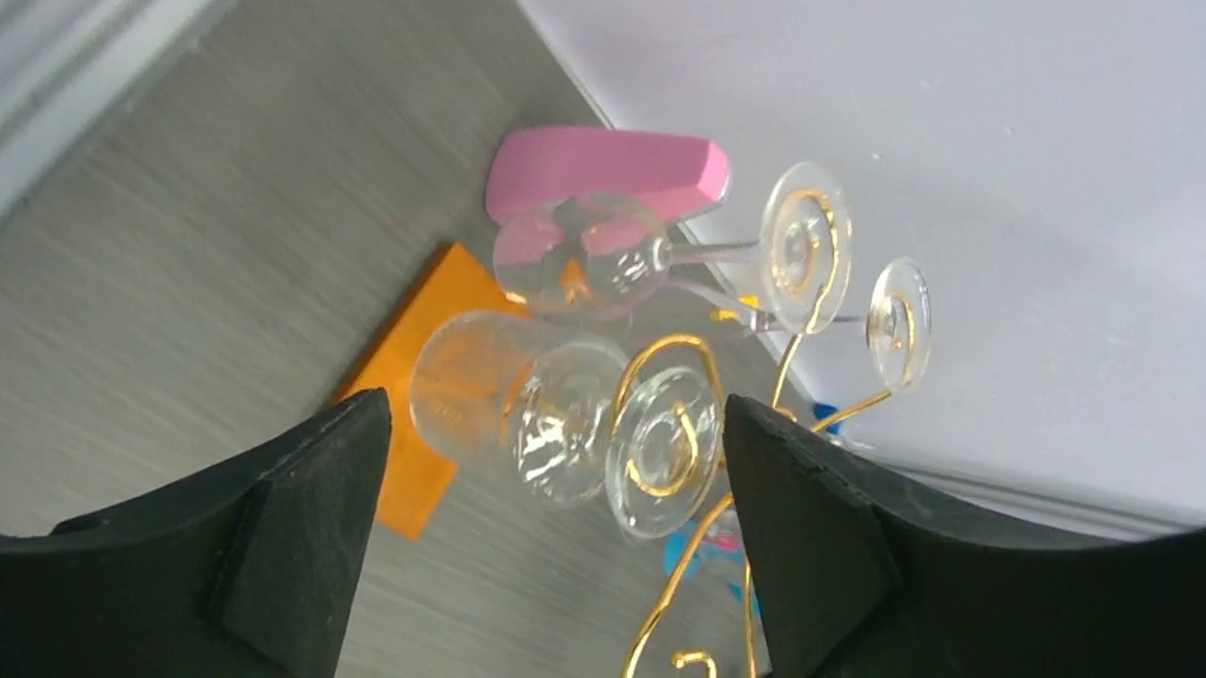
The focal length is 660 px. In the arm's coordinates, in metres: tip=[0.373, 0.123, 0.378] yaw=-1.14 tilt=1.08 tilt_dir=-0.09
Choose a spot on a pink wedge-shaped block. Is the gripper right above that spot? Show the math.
Pink wedge-shaped block: at (558, 160)
Spot straight below the gripper: (167, 344)
Error right in the picture ≈ 0.260 m
Error up in the picture ≈ 0.145 m
Picture right, in the arm's axes = (cos(yaw), sin(yaw)) = (cos(-1.14), sin(-1.14)) = (0.418, -0.909)
Picture up, in the arm's axes = (-sin(yaw), cos(yaw)) = (0.909, 0.418)
Move = error right * picture right + error up * picture up = 0.260 * (0.418, -0.909) + 0.145 * (0.909, 0.418) = (0.240, -0.176) m
Target = tip + move = (0.373, 0.123) + (0.240, -0.176) = (0.613, -0.053) m
Length of the move = sqrt(0.240^2 + (-0.176)^2) = 0.298 m
Lined up (within 0.02 m)? 0.298 >= 0.02, so no
